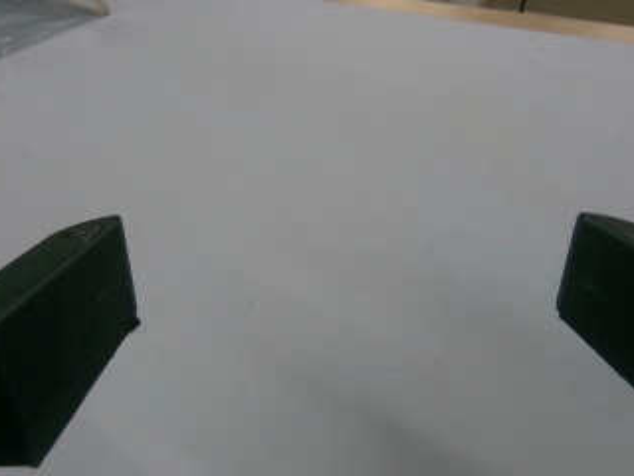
How far off is the point at column 539, row 431 from whoever took this picture? [cm] Answer: About 13.3 centimeters
Tell me the distance from the camera to the point at column 117, row 40. [cm] Answer: About 38.6 centimeters
What's the distance from my viewpoint to the point at column 409, row 86? [cm] Answer: About 29.4 centimeters
From where the camera stands, is the point at column 395, row 54 or the point at column 274, row 375 closer? Answer: The point at column 274, row 375
What's the spatial distance between the point at column 395, row 54 and the point at column 262, row 445? [cm] Answer: About 29.5 centimeters
The point at column 274, row 375 and the point at column 470, row 395: distance? [cm] Answer: About 6.7 centimeters
What's the distance between the point at column 539, row 431 and the point at column 117, row 40? [cm] Answer: About 42.8 centimeters
